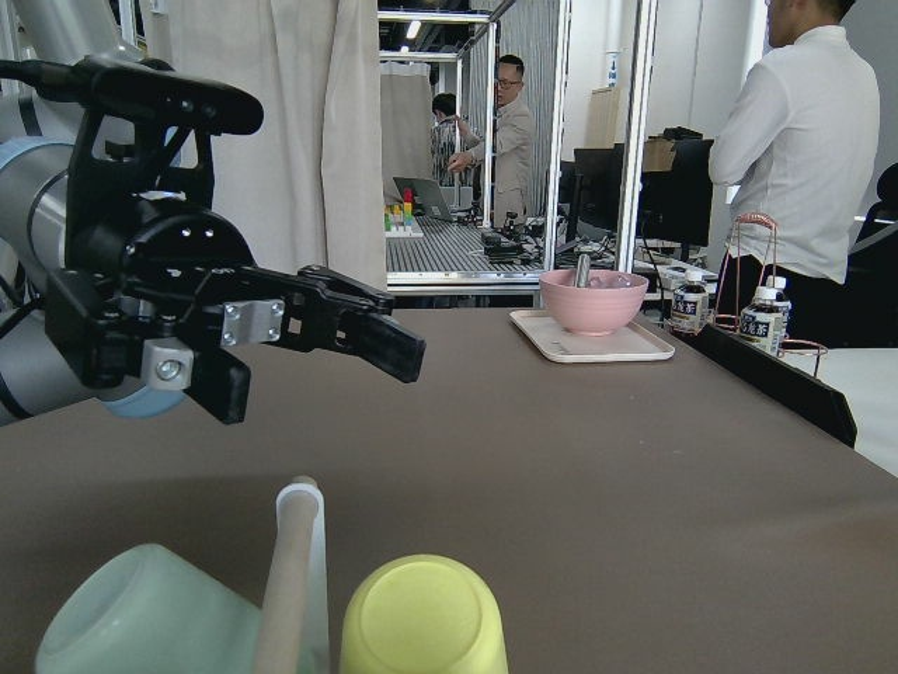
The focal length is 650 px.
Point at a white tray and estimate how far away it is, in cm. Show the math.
Position in the image: (632, 343)
Endpoints: (525, 333), (674, 352)
Apparent span = sqrt((674 - 525)**2 + (352 - 333)**2) = 150 px
Real span ~ 25.2 cm
Distance from the camera = focal length * real span / apparent span = 650 * 25.2 / 150 = 109.2 cm
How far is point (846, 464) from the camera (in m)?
0.699
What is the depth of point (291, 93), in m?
1.807
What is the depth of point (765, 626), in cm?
45.5
